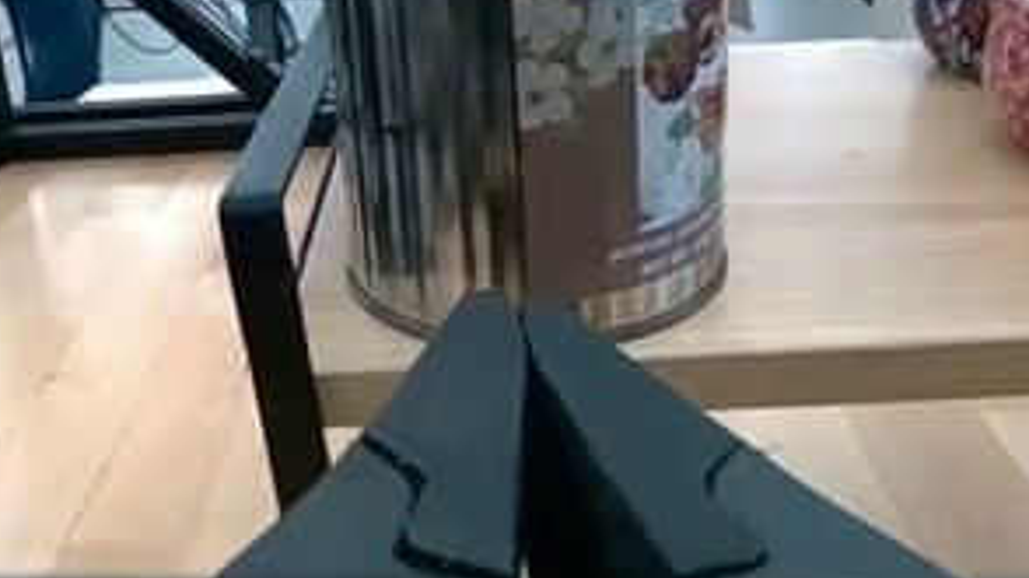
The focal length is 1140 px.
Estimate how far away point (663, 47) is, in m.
0.181
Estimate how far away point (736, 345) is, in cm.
19.3
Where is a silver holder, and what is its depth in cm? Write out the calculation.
Location: (526, 57)
Edge pixels: (338, 74), (726, 47)
Apparent size = √((726 − 338)² + (74 − 47)²) = 389 px
Physical size ≈ 6.6 cm
Depth = focal length × physical size / apparent size = 1140 × 6.6 / 389 = 19.3 cm
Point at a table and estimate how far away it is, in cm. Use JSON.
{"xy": [89, 267], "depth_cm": 60.6}
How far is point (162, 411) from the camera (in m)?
0.463
